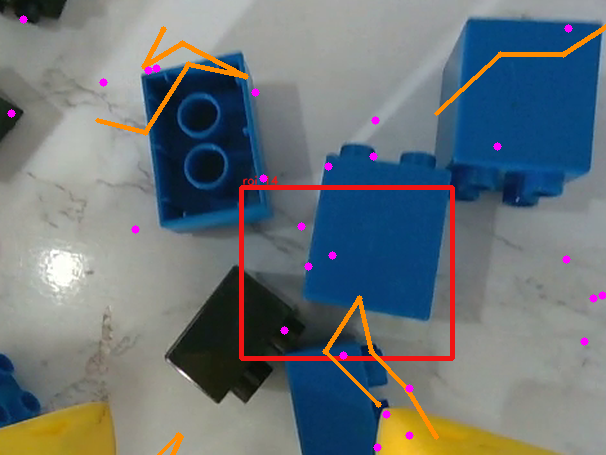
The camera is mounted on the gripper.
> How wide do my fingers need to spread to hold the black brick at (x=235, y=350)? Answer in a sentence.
The breadth of the black brick at (x=235, y=350) is about 31mm.
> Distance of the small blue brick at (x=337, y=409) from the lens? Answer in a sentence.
The small blue brick at (x=337, y=409) sits 125mm from the camera.
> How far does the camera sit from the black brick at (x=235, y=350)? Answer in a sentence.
The camera depth at the black brick at (x=235, y=350) is 130mm.
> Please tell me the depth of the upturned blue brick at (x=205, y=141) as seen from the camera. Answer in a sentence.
The camera depth at the upturned blue brick at (x=205, y=141) is 153mm.
